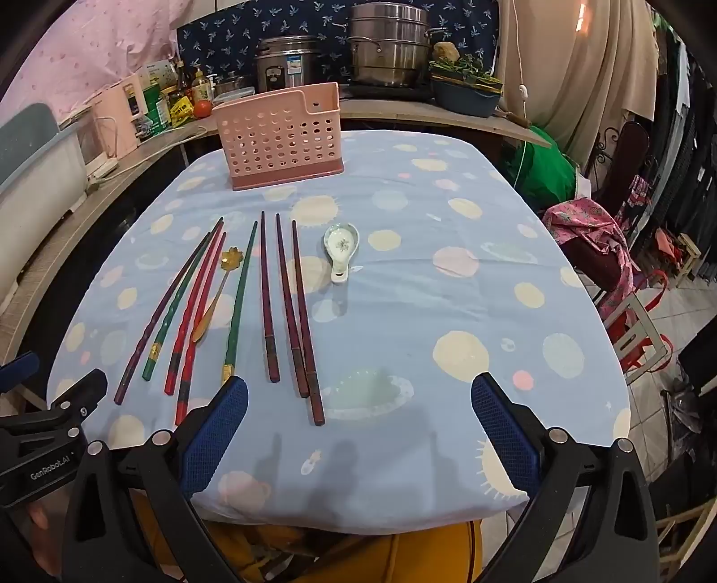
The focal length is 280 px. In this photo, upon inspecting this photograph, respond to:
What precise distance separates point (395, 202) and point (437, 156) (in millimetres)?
218

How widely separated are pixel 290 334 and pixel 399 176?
1.000ft

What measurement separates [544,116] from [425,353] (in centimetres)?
141.3

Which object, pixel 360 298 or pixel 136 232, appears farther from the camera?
pixel 136 232

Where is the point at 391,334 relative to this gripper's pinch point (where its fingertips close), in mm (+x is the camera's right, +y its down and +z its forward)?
(24, -10, 96)

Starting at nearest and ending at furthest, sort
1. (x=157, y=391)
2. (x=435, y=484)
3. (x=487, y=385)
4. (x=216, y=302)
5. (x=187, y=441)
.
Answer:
1. (x=187, y=441)
2. (x=487, y=385)
3. (x=435, y=484)
4. (x=157, y=391)
5. (x=216, y=302)

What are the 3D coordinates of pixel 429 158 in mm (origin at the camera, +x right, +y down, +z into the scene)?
(127, -264, 454)

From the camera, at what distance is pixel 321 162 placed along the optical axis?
390mm

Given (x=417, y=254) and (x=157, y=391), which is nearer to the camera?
(x=157, y=391)

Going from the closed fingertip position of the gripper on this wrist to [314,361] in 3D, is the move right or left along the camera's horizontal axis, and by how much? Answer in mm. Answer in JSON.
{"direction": "left", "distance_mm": 37}

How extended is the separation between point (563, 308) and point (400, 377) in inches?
7.60

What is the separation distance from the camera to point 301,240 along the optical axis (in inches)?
11.93

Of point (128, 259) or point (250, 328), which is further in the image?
point (128, 259)

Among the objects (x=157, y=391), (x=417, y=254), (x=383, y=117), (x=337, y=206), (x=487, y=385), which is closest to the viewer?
(x=487, y=385)

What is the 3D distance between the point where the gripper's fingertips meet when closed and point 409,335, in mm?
102

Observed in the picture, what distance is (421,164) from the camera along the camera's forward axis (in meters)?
0.431

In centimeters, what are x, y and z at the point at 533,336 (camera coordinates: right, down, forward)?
(15.7, 3.2, 21.7)

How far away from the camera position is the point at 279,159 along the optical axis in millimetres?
370

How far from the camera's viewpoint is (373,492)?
0.149m

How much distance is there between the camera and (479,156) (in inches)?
19.44

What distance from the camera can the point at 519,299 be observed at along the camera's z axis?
0.244 meters

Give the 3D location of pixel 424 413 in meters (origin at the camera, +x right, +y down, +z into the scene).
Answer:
(0.045, 0.079, 0.182)

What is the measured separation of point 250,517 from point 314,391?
10.9 cm

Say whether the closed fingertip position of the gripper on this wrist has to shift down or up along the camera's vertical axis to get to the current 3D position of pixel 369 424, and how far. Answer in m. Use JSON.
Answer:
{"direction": "down", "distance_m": 0.048}

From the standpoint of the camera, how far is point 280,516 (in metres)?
0.138

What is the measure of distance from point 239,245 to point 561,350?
14.20 inches

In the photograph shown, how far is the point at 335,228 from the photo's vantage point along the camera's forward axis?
304 millimetres
